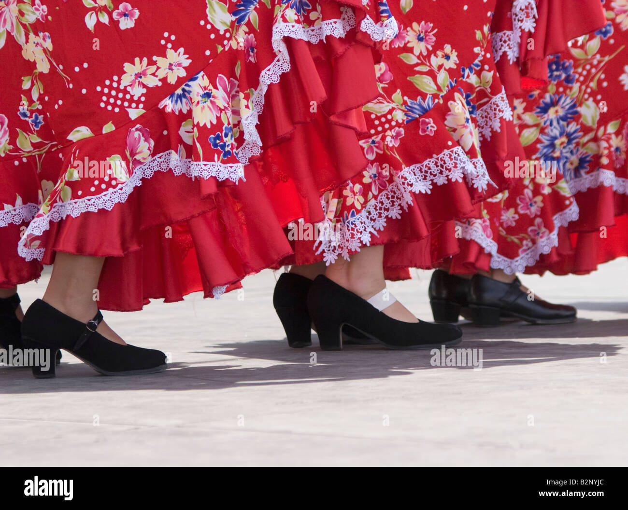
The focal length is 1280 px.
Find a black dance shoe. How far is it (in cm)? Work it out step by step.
Pixel: (370, 320)
Endpoints: (308, 303), (458, 342)
Size in the image = sqrt((458 - 308)^2 + (342 - 303)^2) = 155 px
Physical size: about 23.5 cm
Depth = focal length * physical size / size in the image = 1280 * 23.5 / 155 = 194.1 cm
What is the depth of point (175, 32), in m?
1.770
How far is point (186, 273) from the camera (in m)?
1.906
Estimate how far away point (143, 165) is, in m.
1.747
